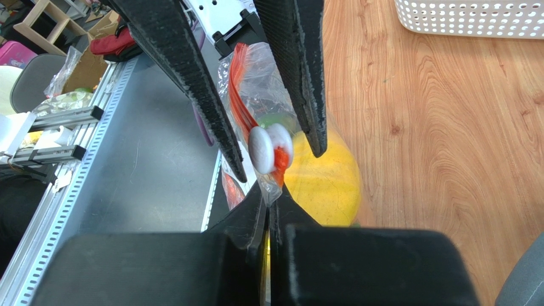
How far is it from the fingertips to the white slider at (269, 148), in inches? Approx. 2.5in
